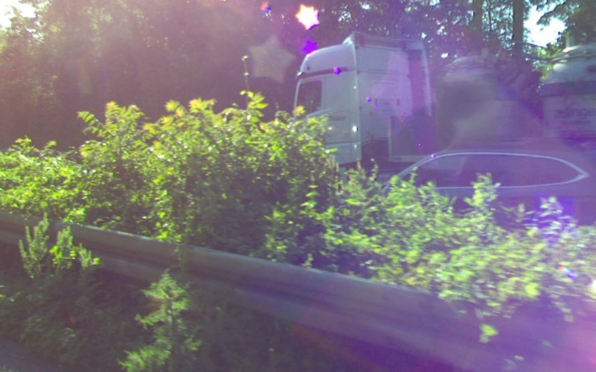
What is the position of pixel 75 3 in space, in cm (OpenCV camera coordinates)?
(-1474, -1205, 4674)

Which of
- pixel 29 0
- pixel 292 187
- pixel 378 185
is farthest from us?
pixel 29 0

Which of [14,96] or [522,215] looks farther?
[14,96]

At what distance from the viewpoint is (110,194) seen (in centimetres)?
728

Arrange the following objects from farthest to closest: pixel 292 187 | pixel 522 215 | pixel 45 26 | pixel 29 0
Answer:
pixel 29 0 → pixel 45 26 → pixel 522 215 → pixel 292 187

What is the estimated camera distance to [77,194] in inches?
252

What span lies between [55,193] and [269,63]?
884 inches

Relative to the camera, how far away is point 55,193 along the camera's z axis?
720 centimetres

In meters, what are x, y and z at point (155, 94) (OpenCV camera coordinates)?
(-7.32, -4.76, 36.25)

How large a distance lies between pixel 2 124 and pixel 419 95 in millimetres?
45800

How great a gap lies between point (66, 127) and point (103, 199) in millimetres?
39702

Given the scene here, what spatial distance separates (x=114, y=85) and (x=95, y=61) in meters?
1.82

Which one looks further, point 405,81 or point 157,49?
point 157,49

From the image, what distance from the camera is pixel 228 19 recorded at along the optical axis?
30.1 metres

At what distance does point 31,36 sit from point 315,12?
2426 centimetres

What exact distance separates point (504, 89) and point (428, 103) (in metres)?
1.90

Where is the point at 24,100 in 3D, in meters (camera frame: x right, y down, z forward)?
(-18.39, -5.81, 48.63)

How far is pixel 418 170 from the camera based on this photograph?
4.68 metres

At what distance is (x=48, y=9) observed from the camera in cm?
4068

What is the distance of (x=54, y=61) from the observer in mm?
43396

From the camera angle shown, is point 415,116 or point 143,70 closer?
point 415,116

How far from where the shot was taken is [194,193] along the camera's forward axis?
21.6 ft

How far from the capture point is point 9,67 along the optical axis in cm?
4364
